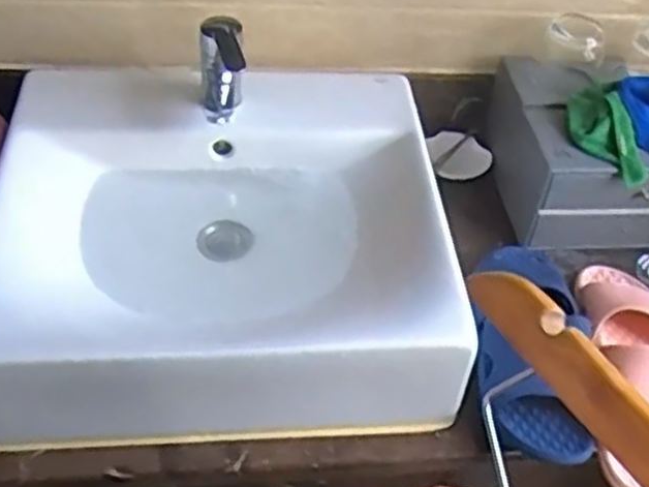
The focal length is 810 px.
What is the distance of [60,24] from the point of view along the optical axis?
0.950 meters

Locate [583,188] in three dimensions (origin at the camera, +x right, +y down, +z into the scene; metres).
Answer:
(0.301, -0.064, 0.932)

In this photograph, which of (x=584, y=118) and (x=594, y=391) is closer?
(x=594, y=391)

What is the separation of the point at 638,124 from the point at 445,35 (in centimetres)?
27.6

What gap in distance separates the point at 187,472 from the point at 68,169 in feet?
1.161

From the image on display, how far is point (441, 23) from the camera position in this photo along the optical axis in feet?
3.404

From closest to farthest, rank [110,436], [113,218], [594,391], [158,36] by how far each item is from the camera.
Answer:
1. [594,391]
2. [110,436]
3. [113,218]
4. [158,36]

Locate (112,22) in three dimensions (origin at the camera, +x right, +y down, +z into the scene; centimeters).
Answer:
(-25.4, -26.5, 97.2)

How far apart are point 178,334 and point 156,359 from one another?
0.036 metres

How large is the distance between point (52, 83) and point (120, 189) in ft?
0.471

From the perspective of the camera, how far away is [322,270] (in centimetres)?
86.6

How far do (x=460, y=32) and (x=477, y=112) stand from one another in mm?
119

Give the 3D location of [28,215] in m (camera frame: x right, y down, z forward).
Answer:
(-0.299, -0.028, 0.827)

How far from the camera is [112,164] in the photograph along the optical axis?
3.012 ft

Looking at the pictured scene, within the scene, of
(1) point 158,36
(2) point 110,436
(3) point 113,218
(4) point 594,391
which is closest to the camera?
(4) point 594,391

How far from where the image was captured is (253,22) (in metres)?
0.995

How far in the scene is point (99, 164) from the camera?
91.5 cm

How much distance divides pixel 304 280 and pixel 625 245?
16.91 inches

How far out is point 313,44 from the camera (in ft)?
3.384

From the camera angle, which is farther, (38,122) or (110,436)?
(38,122)

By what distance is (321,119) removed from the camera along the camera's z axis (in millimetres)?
972

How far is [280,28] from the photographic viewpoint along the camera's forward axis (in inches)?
39.61

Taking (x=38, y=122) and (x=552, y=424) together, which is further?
(x=38, y=122)
